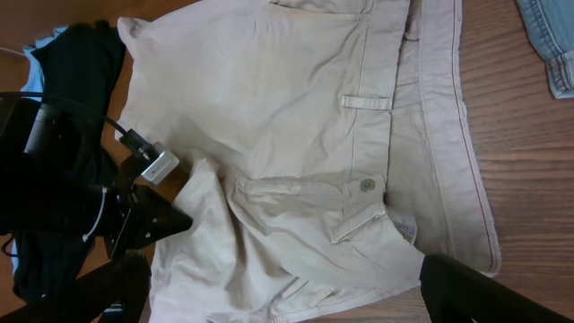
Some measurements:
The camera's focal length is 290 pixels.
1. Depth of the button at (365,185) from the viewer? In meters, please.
It's roughly 0.330 meters from the lens.
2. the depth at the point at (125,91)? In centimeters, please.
Approximately 57.6 centimeters.
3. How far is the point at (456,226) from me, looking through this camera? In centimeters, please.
Maybe 29.1 centimeters.
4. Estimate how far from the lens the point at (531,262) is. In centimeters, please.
Its depth is about 26.1 centimeters.
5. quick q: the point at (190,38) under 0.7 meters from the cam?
Yes
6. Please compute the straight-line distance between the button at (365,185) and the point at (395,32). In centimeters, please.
About 18.3 centimeters apart.
